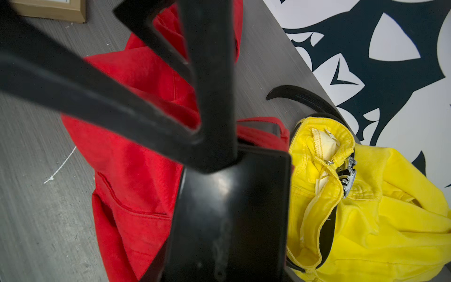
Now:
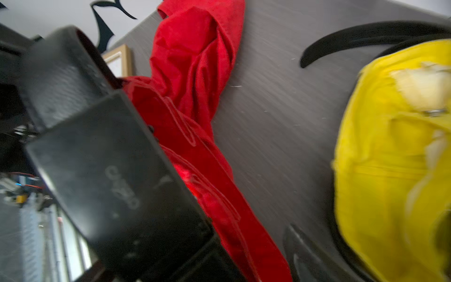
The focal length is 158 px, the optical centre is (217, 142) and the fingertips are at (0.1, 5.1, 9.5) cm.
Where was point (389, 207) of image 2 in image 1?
[295, 214]
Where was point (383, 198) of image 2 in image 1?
[293, 208]
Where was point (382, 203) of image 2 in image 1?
[293, 211]
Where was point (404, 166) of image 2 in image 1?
[306, 188]
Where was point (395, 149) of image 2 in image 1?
[305, 177]
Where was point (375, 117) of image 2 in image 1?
[300, 154]
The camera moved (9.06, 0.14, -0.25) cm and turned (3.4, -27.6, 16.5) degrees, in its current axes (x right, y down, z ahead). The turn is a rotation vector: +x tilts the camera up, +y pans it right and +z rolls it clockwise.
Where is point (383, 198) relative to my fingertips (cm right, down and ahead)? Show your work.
Match in image 1: (293, 208)
Lens distortion: small
With the camera's turn undone = (293, 208) rotated by (-3.4, 27.6, -16.5) degrees = (468, 206)
Parallax in x = 468 - 383 = 85 px
Pixels from centre = 468 - 217 = 251 px
Depth = (focal length · move right - pixels from centre · move ahead) / parallax = (158 · 9.06 - 251 · (-0.25)) / 85 = (1431.48 - (-62.75)) / 85 = 1494.23 / 85 = 17.6 cm
Right of the camera ≈ 18.5 cm
Down from the camera ≈ 5.9 cm
From the fingertips = (right, down, depth) - fingertips = (18.5, 5.9, 17.6) - (0.1, 5.1, 9.5) = (18.4, 0.8, 8.1) cm
Between the fingers? no
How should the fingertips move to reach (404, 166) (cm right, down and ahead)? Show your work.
Match in image 1: (306, 188)
Lens distortion: small
With the camera's turn undone = (306, 188) rotated by (-3.4, 27.6, -16.5) degrees = (486, 170)
Parallax in x = 486 - 404 = 82 px
Pixels from centre = 486 - 217 = 269 px
Depth = (focal length · move right - pixels from centre · move ahead) / parallax = (158 · 9.06 - 269 · (-0.25)) / 82 = (1431.48 - (-67.25)) / 82 = 1498.73 / 82 = 18.3 cm
Right of the camera ≈ 21.7 cm
Down from the camera ≈ 2.6 cm
From the fingertips = (right, down, depth) - fingertips = (21.7, 2.6, 18.3) - (0.1, 5.1, 9.5) = (21.6, -2.5, 8.8) cm
Between the fingers? no
